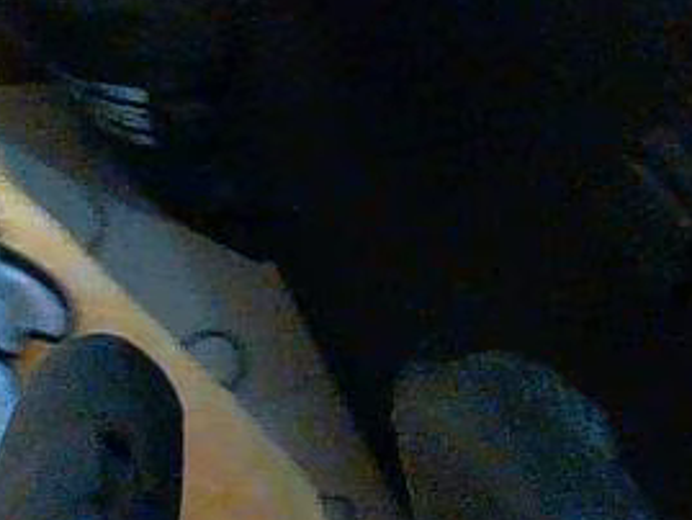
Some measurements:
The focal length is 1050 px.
* **pixel (304, 119)-to-pixel (263, 284) depth gap:** 16.3 centimetres
* **depth of pixel (309, 199):** 92.4 centimetres
* **farther-by pixel (279, 57) vs pixel (104, 500):** 86.3 centimetres
